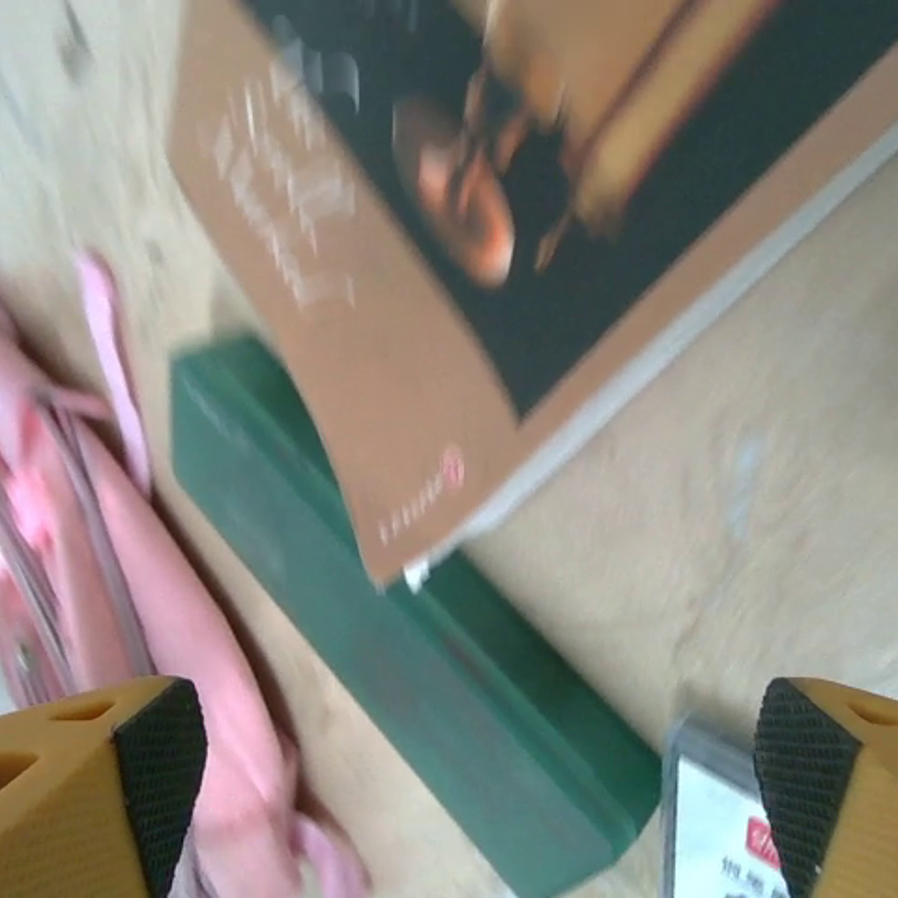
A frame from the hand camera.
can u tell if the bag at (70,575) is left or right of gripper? I'd say left.
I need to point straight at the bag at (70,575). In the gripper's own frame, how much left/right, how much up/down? You'd move 20 cm left and 15 cm down.
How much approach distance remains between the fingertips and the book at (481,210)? 7 cm in the pointing direction.
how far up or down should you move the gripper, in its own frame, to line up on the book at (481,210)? You'd move 5 cm up.
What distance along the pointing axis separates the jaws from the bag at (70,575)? Something like 22 cm.
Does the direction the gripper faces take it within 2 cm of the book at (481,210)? Nope
